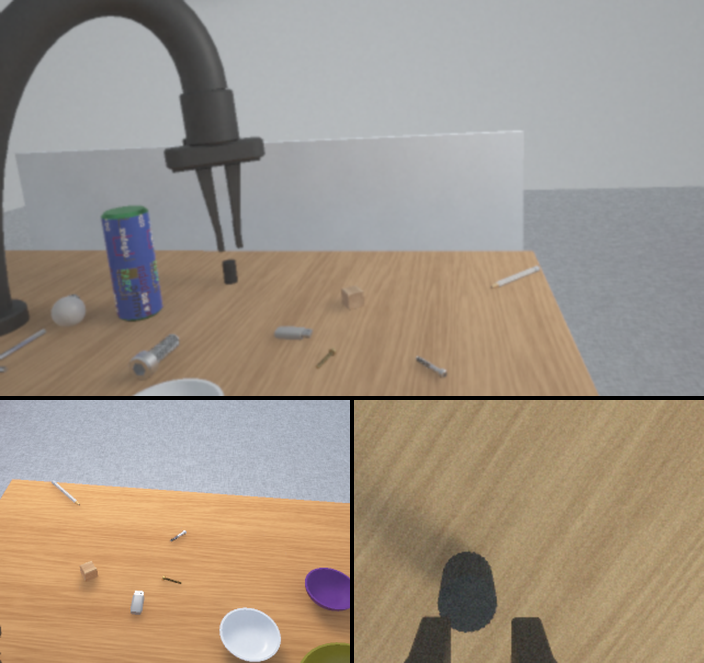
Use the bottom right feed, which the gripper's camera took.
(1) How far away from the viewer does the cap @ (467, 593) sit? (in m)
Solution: 0.15 meters.
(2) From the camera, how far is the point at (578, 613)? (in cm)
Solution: 19 centimeters.
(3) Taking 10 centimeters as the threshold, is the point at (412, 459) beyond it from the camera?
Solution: Yes.
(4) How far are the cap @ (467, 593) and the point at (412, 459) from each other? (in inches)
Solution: 2 inches.
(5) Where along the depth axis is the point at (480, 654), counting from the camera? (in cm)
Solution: 19 centimeters.
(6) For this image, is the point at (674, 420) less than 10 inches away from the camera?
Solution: Yes.
